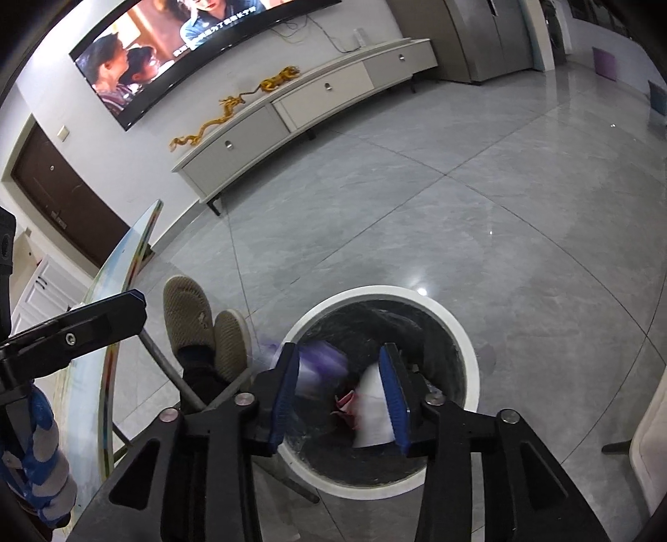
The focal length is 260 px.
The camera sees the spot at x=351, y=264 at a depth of 71.4 centimetres.
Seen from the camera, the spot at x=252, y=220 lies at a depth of 111.8 centimetres.
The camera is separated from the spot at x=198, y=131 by 119.8 centimetres.
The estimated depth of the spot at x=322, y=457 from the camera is 25.5 centimetres.
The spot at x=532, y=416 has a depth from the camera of 32.7 centimetres.
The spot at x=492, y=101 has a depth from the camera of 94.4 centimetres.
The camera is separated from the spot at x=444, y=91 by 118.8 centimetres.
